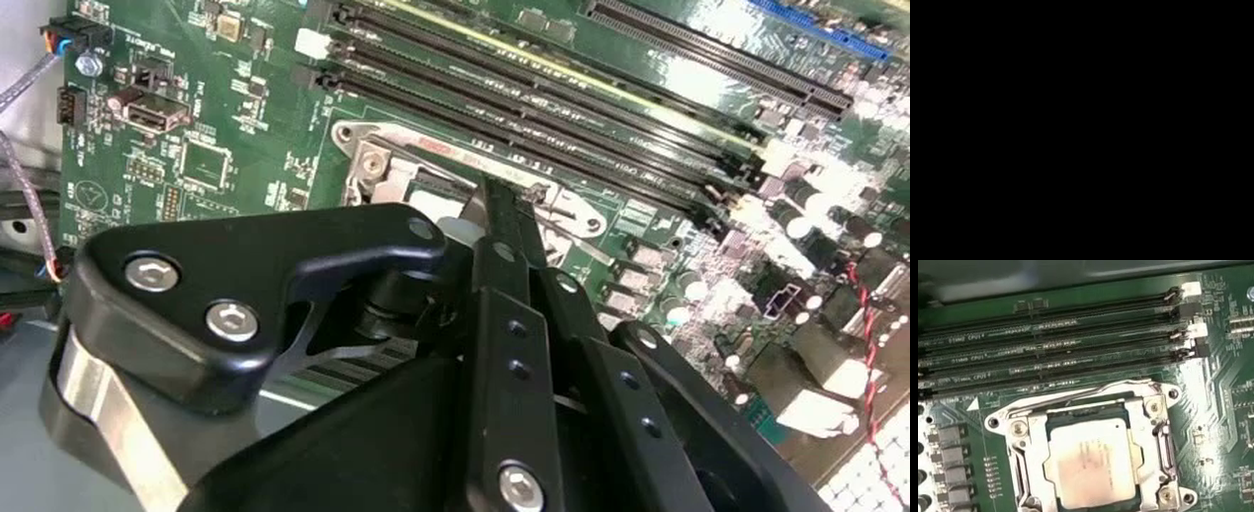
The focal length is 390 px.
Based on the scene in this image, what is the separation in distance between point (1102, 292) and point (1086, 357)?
0.035m

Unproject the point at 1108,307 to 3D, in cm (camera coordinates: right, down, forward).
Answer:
(1.1, -4.0, 20.3)

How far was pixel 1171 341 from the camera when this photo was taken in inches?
7.98

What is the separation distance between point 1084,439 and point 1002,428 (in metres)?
0.042

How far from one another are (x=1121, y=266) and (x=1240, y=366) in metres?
0.083

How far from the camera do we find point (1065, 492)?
19.4cm

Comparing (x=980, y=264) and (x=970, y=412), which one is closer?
(x=980, y=264)

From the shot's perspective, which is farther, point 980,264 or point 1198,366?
point 1198,366

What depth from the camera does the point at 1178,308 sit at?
0.624ft

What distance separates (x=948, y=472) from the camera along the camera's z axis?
190 mm

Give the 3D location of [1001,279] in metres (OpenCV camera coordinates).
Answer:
(-0.041, -0.052, 0.192)

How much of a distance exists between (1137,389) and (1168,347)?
0.089 ft

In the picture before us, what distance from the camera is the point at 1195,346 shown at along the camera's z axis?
0.629 feet

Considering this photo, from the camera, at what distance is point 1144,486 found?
0.643 feet

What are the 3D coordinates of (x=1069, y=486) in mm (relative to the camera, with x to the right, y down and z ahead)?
(-8, 50, 194)

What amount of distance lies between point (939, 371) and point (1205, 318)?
0.460 feet

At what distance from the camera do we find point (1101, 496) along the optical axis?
0.195 meters

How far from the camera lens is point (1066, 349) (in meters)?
0.201

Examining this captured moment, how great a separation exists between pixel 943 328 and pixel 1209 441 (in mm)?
150

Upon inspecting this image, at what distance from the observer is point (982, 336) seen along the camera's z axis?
0.200 m
